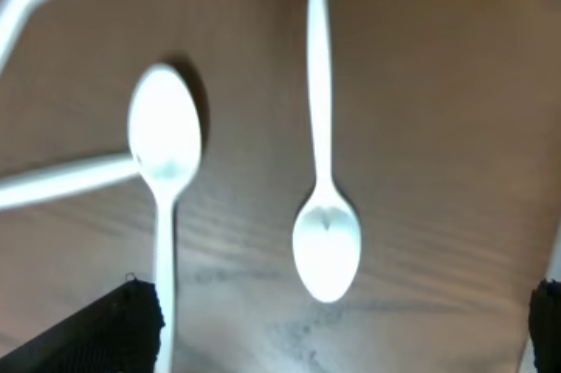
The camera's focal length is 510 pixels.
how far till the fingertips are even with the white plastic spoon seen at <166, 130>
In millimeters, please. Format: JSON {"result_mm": 159}
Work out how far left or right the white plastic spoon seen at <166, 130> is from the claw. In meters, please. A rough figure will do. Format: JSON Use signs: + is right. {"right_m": -0.09}
